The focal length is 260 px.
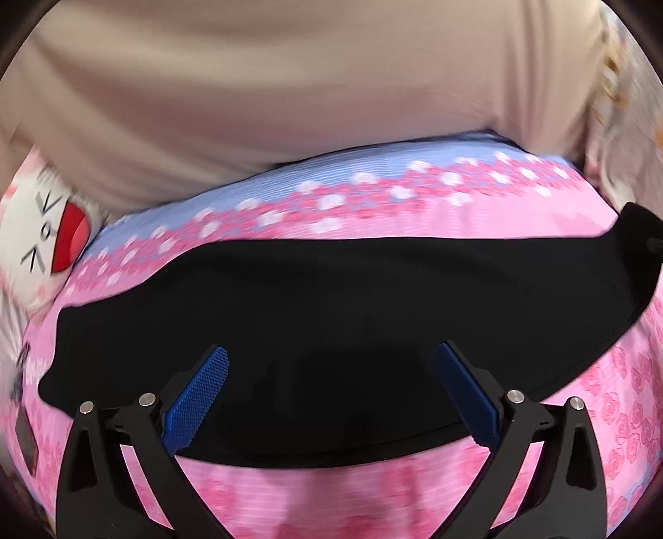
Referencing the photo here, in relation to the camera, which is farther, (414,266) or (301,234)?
(301,234)

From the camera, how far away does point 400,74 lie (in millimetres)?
279

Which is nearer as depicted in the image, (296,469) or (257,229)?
(296,469)

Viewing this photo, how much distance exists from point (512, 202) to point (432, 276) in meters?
0.22

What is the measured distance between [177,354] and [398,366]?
202 mm

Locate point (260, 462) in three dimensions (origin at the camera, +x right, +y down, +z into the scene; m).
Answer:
(-0.051, 0.141, 0.142)

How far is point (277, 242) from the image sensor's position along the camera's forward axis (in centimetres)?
28.7

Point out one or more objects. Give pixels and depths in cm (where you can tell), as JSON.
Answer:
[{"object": "pink rose-print bedsheet", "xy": [373, 494]}, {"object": "white cartoon-print cushion", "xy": [46, 232]}, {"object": "blue band", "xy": [373, 170]}, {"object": "large beige pillow", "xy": [290, 83], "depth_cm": 28.0}]

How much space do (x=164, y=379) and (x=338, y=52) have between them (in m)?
0.43

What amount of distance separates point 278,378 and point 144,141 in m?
0.46

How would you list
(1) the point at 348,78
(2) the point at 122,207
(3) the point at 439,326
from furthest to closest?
1. (2) the point at 122,207
2. (1) the point at 348,78
3. (3) the point at 439,326

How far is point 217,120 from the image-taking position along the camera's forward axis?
1.043 ft

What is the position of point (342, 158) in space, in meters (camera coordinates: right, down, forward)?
(0.022, -0.206, 0.441)

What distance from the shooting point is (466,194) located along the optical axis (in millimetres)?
329

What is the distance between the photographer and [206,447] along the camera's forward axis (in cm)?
14.9

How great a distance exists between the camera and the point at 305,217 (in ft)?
1.15

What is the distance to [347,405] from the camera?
16.5 cm

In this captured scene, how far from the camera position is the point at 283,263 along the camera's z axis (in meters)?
0.26
